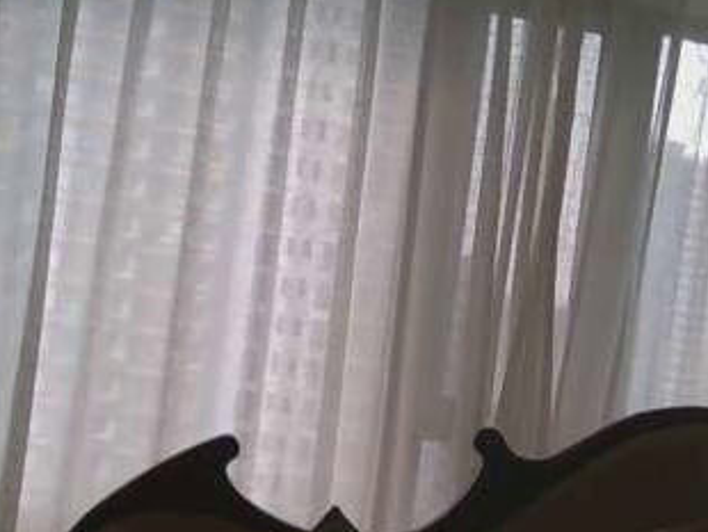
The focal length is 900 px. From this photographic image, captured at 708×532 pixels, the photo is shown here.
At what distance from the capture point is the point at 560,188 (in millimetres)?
2547

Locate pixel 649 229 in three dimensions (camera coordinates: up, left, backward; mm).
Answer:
(106, -858, -2594)

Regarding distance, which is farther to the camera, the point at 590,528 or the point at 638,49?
the point at 638,49

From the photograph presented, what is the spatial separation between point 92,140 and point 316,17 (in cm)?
67.4

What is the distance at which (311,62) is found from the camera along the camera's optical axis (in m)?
2.487

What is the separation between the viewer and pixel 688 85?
2.654 meters

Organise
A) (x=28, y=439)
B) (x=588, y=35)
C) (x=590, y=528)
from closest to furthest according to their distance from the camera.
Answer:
(x=590, y=528) < (x=28, y=439) < (x=588, y=35)

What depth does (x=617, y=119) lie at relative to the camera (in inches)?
102.93

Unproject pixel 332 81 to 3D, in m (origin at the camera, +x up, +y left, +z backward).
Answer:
(0.490, 0.055, -2.489)

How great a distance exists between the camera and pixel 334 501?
7.776 ft

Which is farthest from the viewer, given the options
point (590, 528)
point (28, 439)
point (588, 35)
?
point (588, 35)

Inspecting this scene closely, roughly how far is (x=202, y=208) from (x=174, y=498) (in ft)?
2.956

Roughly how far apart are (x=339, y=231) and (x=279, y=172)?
220mm

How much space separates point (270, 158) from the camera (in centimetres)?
244.6

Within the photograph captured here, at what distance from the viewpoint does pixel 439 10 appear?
2.548 meters

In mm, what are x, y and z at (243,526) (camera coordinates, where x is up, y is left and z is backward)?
(-511, 219, -1733)

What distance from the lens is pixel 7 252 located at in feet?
7.668

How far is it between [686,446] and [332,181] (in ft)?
3.781

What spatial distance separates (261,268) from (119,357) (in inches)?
17.07

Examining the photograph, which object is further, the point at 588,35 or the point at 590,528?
the point at 588,35

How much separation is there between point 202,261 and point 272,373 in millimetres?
346

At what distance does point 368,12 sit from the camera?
2521 mm

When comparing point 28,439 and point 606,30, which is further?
point 606,30
